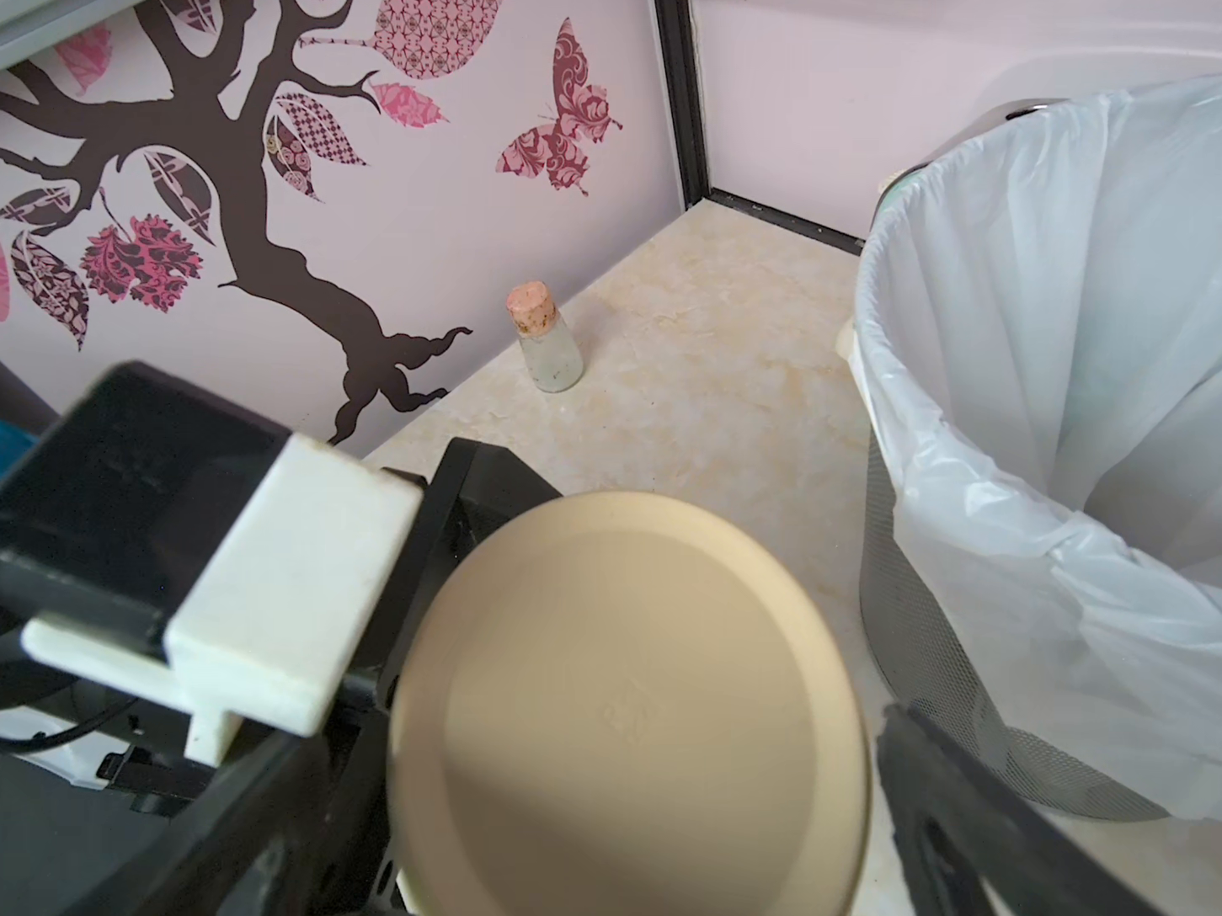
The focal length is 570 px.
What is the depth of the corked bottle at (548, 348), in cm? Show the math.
Real size ≈ 11.9 cm
Edge pixels: (523, 285), (565, 389)
Size in the image = sqrt((565 - 523)^2 + (389 - 285)^2) = 112 px
Distance from the camera = focal length * real size / size in the image = 570 * 11.9 / 112 = 60.6 cm
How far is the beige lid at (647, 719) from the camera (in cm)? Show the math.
Real size ≈ 8.1 cm
Edge pixels: (392, 719), (860, 719)
Size in the image = 860 - 392 = 468 px
Distance from the camera = focal length * real size / size in the image = 570 * 8.1 / 468 = 9.9 cm
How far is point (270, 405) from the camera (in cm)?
64.4
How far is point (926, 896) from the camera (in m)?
0.08
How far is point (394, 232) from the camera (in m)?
0.64
